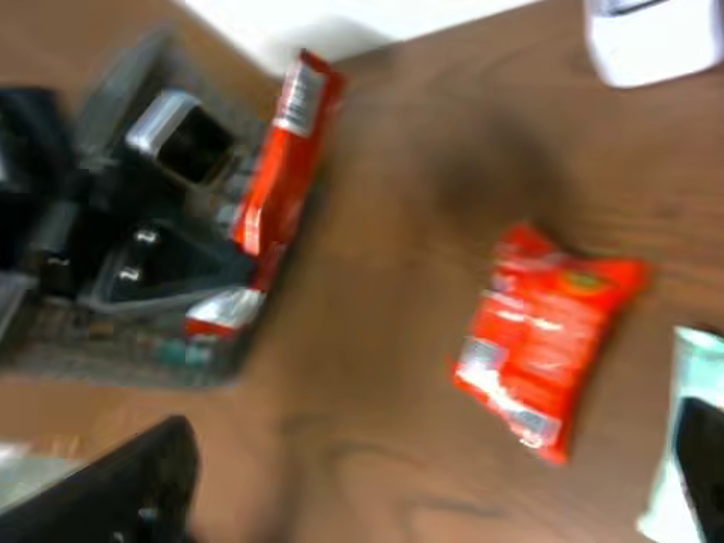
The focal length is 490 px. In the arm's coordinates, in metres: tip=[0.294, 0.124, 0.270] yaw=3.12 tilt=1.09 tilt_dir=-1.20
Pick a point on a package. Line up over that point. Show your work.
Package: pixel (555, 296)
Where the gripper would land: (698, 521)
Gap right in the picture: about -0.052 m
Gap up in the picture: about 0.149 m
Picture right, in the arm's axes = (cos(yaw), sin(yaw)) = (cos(3.12), sin(3.12)) = (-1.000, 0.022)
Picture up, in the arm's axes = (-sin(yaw), cos(yaw)) = (-0.022, -1.000)
Move = gap right * picture right + gap up * picture up = -0.052 * (-1.000, 0.022) + 0.149 * (-0.022, -1.000) = (0.049, -0.150) m
Goal = tip + move = (0.294, 0.124) + (0.049, -0.150) = (0.343, -0.026) m
Distance to move = sqrt(0.049^2 + (-0.150)^2) = 0.158 m
Already lined up (within 0.02 m)? 0.158 >= 0.02, so no
